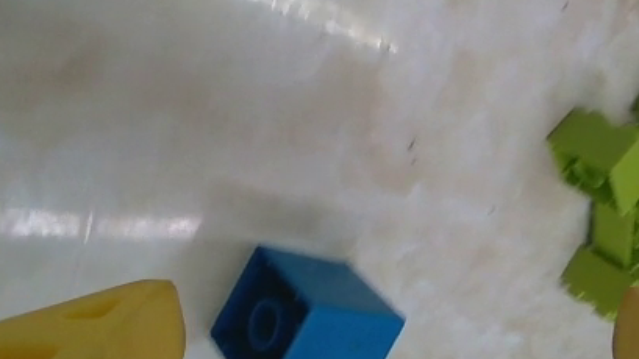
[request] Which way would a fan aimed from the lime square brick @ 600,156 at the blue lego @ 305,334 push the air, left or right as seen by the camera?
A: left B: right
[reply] A
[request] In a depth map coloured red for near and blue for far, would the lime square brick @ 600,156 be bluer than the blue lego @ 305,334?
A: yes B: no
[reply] A
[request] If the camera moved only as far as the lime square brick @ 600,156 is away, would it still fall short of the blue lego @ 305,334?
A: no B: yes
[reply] A
